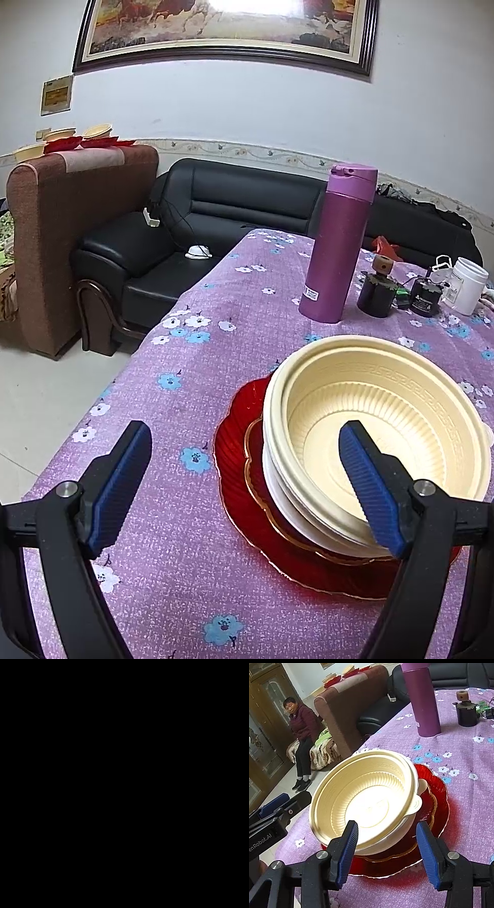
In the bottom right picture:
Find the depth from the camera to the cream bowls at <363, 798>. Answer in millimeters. 226
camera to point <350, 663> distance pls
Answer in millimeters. 1652
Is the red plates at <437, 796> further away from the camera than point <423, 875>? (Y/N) Y
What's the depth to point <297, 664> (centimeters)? 201.4
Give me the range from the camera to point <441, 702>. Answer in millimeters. 493
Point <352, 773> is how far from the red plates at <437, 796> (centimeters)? 12.7
